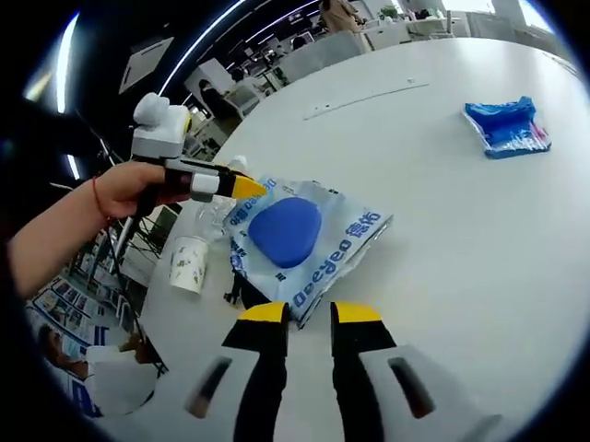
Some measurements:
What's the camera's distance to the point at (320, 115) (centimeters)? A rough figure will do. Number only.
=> 39
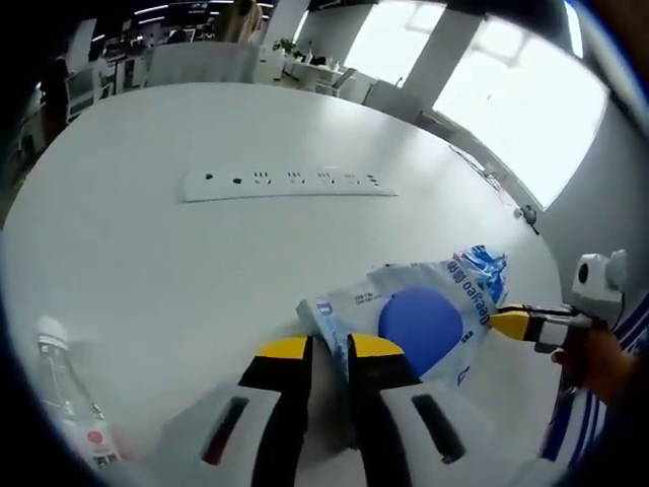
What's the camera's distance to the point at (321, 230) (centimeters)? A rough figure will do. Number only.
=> 21
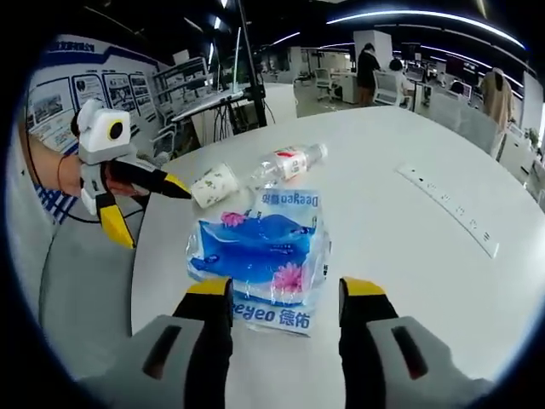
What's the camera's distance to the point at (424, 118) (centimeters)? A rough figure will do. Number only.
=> 62
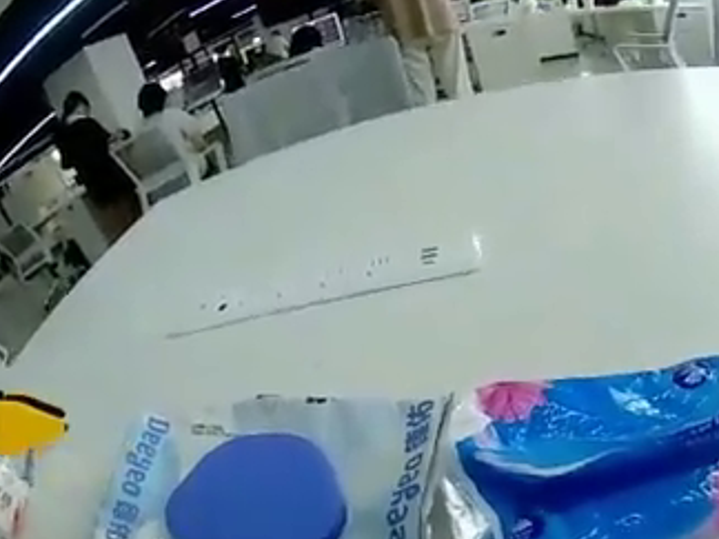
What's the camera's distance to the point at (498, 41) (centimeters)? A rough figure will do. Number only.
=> 261
